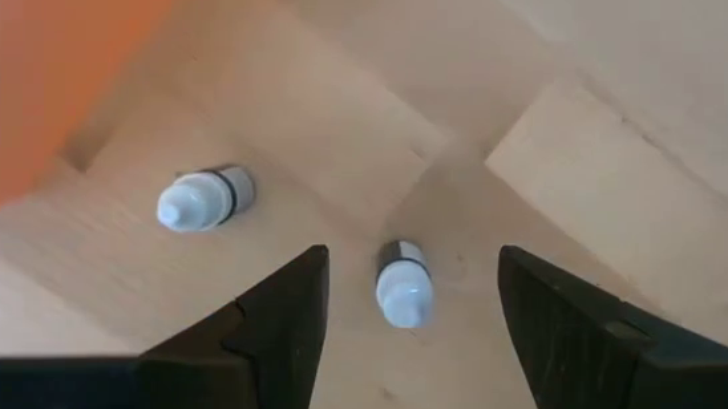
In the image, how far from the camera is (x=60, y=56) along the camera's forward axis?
6.23 inches

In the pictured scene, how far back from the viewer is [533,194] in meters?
0.160

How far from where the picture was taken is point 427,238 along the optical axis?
6.48 inches

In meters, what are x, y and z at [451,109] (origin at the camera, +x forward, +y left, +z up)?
(0.156, -0.032, 0.035)

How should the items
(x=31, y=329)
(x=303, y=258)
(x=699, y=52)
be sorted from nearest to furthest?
(x=303, y=258), (x=699, y=52), (x=31, y=329)

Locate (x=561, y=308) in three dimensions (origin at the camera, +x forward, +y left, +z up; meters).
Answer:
(0.076, -0.035, -0.019)

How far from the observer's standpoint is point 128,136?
162mm

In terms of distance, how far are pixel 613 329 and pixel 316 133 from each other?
0.393 feet

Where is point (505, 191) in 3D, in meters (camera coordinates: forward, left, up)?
(0.160, -0.054, 0.005)

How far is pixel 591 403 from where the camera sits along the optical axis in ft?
0.223

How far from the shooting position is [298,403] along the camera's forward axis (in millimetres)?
79

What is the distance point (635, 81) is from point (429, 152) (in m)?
0.080

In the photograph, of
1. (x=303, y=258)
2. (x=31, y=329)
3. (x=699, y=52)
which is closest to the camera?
(x=303, y=258)

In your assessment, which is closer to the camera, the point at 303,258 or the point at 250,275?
the point at 303,258

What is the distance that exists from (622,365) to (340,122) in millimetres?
121

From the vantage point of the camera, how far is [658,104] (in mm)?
153

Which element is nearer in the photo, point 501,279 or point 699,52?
point 501,279

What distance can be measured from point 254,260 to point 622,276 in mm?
144

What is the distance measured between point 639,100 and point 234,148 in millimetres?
151

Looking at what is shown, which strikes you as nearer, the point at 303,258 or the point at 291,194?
the point at 303,258

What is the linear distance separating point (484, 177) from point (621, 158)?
52 millimetres

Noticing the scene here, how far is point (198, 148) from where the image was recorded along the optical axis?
0.162m

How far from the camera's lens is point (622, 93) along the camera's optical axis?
15.3cm
